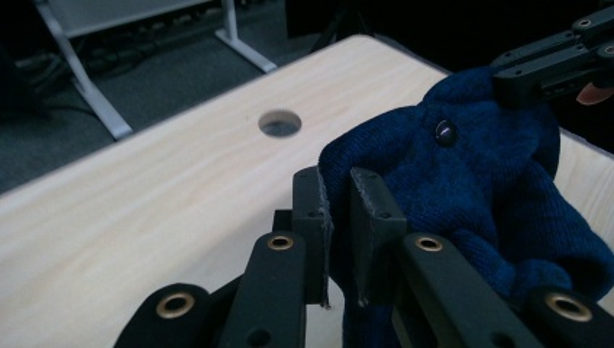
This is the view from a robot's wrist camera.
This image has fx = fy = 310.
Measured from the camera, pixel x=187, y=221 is 0.273 m away.
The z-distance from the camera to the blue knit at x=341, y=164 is 0.100 m.
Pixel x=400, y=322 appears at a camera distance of 0.069 m.
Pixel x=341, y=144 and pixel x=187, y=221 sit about 0.212 m from each other.
